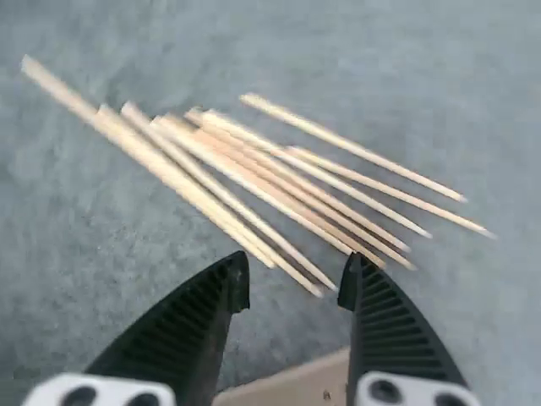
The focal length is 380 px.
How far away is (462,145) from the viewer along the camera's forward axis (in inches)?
12.13

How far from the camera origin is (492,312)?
1.175ft

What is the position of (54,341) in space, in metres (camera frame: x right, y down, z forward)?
(-0.131, 0.089, 0.239)

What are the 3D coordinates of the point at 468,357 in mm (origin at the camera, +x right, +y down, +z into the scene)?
(190, 149, 360)

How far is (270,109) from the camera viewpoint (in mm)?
252

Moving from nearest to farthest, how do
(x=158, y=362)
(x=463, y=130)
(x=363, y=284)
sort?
(x=158, y=362) < (x=363, y=284) < (x=463, y=130)

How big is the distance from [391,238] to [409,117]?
9.4cm

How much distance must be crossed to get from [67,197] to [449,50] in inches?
11.10

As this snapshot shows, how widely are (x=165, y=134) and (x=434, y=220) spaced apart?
0.726 feet

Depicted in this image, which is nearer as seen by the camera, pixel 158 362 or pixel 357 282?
pixel 158 362

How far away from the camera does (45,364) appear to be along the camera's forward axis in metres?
0.240

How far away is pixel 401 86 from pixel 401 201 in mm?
86

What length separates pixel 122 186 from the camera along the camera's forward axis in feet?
0.757

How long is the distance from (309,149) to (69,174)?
0.494 ft

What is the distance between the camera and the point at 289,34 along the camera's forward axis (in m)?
0.247

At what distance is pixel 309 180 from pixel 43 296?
0.602 feet

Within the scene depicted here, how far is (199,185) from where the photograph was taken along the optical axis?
0.810 ft

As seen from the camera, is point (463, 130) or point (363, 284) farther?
point (463, 130)

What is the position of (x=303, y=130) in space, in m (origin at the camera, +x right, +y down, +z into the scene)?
(0.026, -0.046, 0.261)

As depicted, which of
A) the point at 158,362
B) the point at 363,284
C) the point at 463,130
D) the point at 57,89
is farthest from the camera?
the point at 463,130

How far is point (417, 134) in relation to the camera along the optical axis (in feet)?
0.954

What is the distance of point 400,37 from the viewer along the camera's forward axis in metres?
0.272

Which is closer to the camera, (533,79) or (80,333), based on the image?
(80,333)
